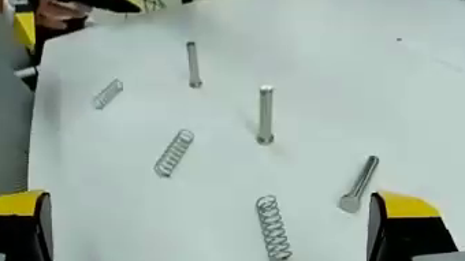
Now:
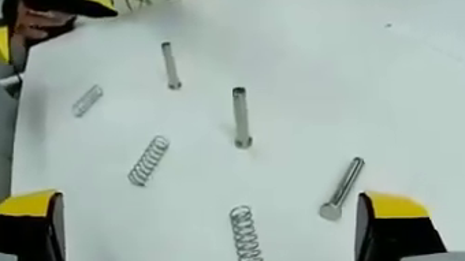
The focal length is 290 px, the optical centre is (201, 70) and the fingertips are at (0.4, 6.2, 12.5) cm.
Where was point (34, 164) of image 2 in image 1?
[50, 155]
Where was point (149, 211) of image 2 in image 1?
[174, 202]
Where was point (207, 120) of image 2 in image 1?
[228, 118]
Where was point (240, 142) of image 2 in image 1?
[262, 139]
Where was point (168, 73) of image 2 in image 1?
[191, 71]
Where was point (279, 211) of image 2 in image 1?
[302, 203]
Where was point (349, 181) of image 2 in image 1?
[366, 176]
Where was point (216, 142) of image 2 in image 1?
[239, 138]
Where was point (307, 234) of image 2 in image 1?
[327, 224]
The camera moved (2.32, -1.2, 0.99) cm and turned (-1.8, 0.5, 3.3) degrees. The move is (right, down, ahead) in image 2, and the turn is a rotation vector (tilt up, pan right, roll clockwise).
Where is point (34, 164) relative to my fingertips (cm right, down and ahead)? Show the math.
Same point in image 1: (50, 155)
Lens distortion: too large to triangulate
Depth by eye ≈ 26.4 cm
Right of the camera ≈ -18.0 cm
Down from the camera ≈ 10.2 cm
Offset = (right, down, depth) − fingertips = (-18.0, 10.2, 26.4) − (0.4, 6.2, 12.5) = (-18.4, 4.0, 13.9) cm
Is that point where the fingertips would close? no
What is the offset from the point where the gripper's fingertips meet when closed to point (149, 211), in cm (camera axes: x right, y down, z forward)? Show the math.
Same point in image 1: (174, 202)
Lens distortion: too large to triangulate
Depth by eye ≈ 20.6 cm
Right of the camera ≈ -4.1 cm
Down from the camera ≈ 11.0 cm
Offset = (right, down, depth) − fingertips = (-4.1, 11.0, 20.6) − (0.4, 6.2, 12.5) = (-4.5, 4.8, 8.1) cm
Is that point where the fingertips would close? no
